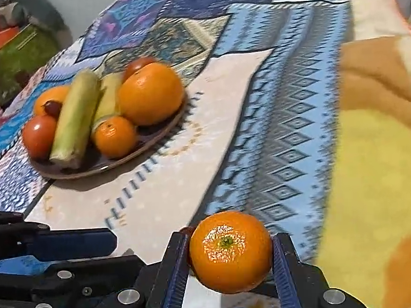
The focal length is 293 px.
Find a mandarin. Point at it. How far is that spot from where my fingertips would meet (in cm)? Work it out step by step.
Where the fingertips would meet: pixel (230, 252), depth: about 12.9 cm
Mandarin: pixel (230, 251), depth: about 10.4 cm
Forward = object depth - fingertip depth = 10.4 - 12.9 = -2.5 cm
Right of the fingertips: about 0.0 cm
Down from the fingertips: about -0.7 cm
Distance = sqrt(forward^2 + right^2 + down^2) = sqrt((-2.5)^2 + 0.0^2 + (-0.7)^2) = 2.6 cm
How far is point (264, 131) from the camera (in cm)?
22.5
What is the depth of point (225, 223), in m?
0.112
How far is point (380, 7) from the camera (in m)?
0.405
